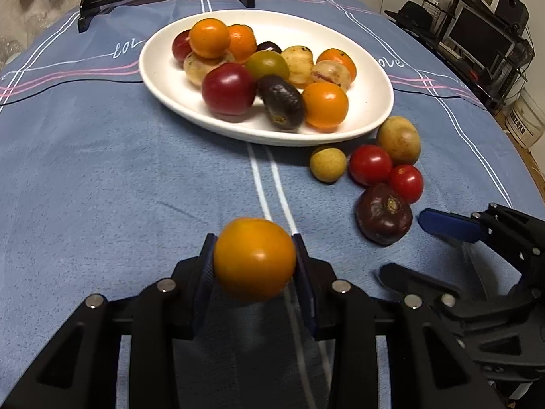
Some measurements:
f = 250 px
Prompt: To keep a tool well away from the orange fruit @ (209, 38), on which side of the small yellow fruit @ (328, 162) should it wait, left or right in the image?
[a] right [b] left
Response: [a] right

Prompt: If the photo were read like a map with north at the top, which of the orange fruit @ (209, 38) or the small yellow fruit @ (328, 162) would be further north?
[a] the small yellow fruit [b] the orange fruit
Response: [b] the orange fruit

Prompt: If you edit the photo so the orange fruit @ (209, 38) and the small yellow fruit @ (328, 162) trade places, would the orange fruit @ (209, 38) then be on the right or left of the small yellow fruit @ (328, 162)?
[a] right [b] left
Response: [a] right

